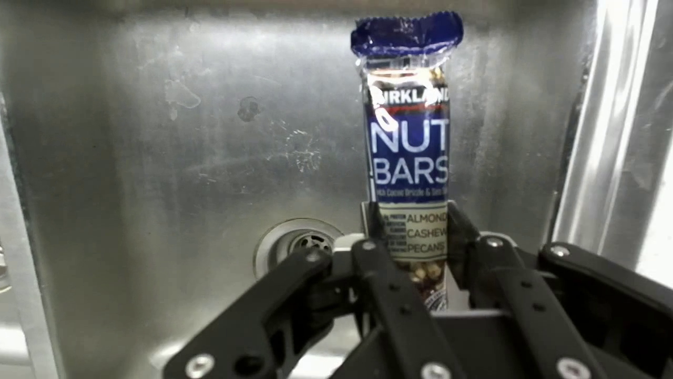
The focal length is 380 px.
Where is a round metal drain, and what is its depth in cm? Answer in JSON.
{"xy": [297, 233], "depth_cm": 40.0}
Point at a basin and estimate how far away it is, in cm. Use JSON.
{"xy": [183, 141], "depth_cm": 37.3}
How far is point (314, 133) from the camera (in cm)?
36.1
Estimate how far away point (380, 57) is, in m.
0.14
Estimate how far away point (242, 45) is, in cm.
34.3
